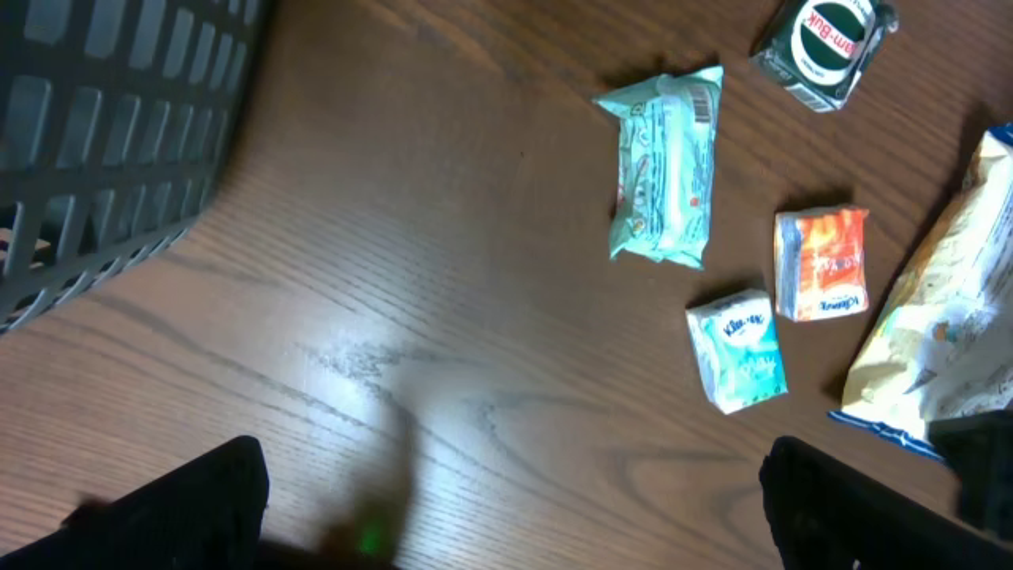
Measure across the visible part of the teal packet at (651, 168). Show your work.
Real span ≈ 10.8 cm
Endpoints: (644, 256), (660, 76)
Apparent span = sqrt((660 - 644)^2 + (256 - 76)^2) = 181 px
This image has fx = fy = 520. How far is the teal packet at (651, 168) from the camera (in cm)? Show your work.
Depth = focal length * real span / apparent span = 520 * 10.8 / 181 = 31.0 cm
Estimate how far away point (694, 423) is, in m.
0.387
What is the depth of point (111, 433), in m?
0.354
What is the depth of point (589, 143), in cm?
33.5
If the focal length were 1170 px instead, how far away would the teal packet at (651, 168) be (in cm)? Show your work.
Depth = focal length * real span / apparent span = 1170 * 10.8 / 181 = 69.8 cm
